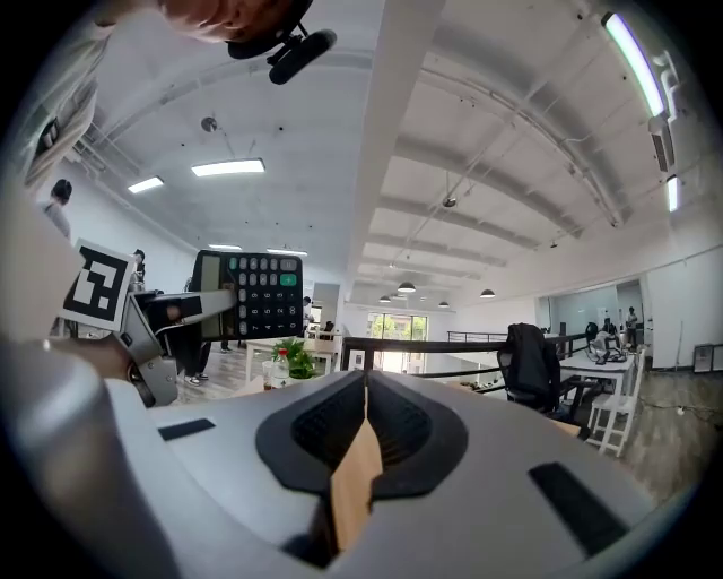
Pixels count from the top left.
Report the depth value at the calculator at (252, 295).
1) 20 cm 2) 4 cm 3) 9 cm 4) 2 cm
1) 20 cm
Work out how far the spot at (350, 270) is from the calculator at (252, 295).
1) 126 cm 2) 347 cm 3) 209 cm
2) 347 cm
How far away from the viewer does the spot at (375, 333) sit?
1) 1000 cm 2) 687 cm
2) 687 cm
what depth is the spot at (214, 243) at
1) 321 cm 2) 530 cm 3) 118 cm 4) 195 cm
2) 530 cm
Which is at less depth: the spot at (260, 311) or the spot at (314, 192)?
1) the spot at (314, 192) 2) the spot at (260, 311)
2) the spot at (260, 311)
Tell me the distance from the viewpoint to the spot at (354, 340).
1) 106 cm 2) 65 cm 3) 24 cm 4) 40 cm
1) 106 cm
How far from the camera would you say the spot at (350, 270) is?
1) 364 cm 2) 532 cm 3) 249 cm
1) 364 cm
How far off is the spot at (373, 234) from whoever took this picture?
1) 954 cm 2) 501 cm
2) 501 cm
